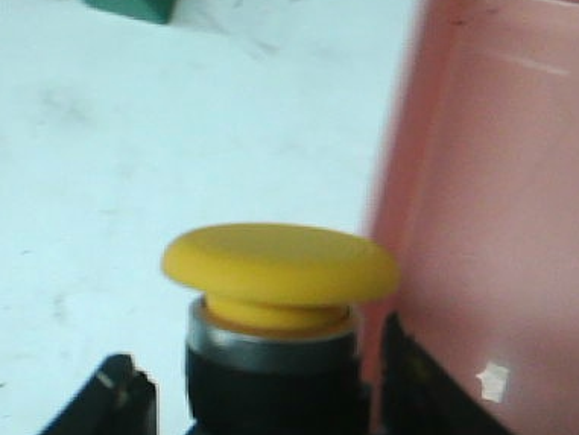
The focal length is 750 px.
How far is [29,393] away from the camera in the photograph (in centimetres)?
36.3

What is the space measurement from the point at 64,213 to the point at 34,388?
87 mm

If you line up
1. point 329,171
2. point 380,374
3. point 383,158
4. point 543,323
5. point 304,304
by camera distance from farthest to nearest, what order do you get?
point 329,171 > point 543,323 > point 380,374 > point 383,158 > point 304,304

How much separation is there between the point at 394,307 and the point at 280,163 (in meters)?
0.087

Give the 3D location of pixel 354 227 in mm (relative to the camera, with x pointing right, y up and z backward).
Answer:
(30, -5, -351)

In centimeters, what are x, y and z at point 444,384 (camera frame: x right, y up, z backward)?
(2.1, -2.2, -10.2)

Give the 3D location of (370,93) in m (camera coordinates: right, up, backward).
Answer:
(0.039, 0.059, -0.360)

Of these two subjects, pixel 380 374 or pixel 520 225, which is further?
pixel 520 225

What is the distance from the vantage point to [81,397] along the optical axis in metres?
0.097

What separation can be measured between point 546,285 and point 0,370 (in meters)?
0.260

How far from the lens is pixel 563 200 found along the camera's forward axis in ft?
1.101

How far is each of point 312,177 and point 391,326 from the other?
12.6 centimetres

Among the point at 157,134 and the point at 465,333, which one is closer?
the point at 465,333

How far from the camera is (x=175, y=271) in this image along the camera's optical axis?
0.368 feet

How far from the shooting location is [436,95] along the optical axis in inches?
13.34

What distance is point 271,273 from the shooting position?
0.104 metres

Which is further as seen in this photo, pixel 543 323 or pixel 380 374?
pixel 543 323

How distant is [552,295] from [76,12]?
0.275 metres

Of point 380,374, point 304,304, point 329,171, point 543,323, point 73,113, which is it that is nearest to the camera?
point 304,304

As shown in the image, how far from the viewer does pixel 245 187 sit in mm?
363

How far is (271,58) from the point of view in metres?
0.372

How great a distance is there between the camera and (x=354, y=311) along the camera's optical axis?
0.115 metres

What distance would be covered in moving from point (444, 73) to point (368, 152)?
4.9cm
